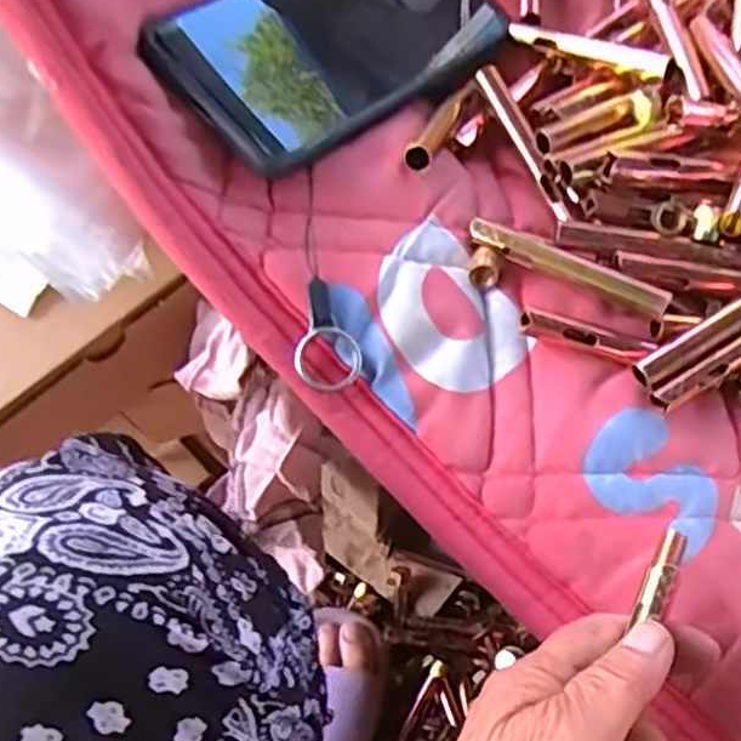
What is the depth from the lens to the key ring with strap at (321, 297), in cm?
30.1
